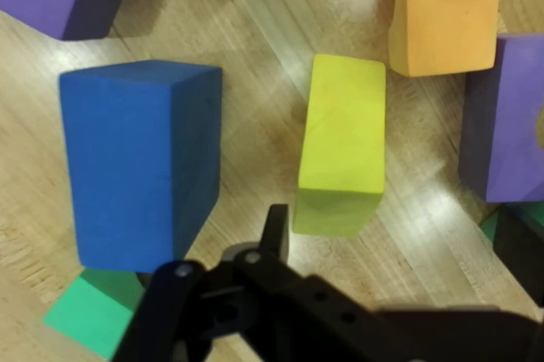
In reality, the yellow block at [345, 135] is 4 centimetres wide.
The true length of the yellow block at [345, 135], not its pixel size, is 10 centimetres.
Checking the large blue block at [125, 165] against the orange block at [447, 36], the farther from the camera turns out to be the orange block.
